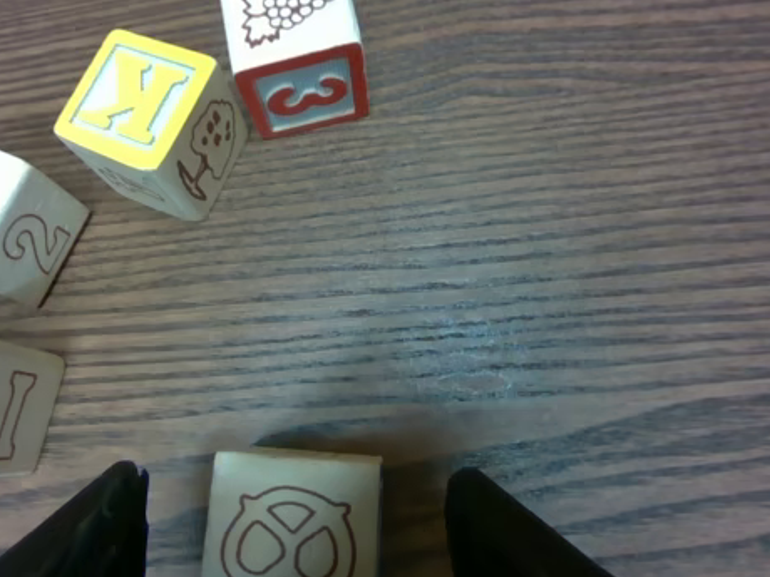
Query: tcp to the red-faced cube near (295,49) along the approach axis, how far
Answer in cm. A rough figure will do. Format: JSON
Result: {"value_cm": 6}
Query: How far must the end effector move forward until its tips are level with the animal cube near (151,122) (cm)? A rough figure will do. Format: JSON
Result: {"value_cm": 5}
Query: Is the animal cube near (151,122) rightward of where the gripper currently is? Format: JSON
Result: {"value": false}
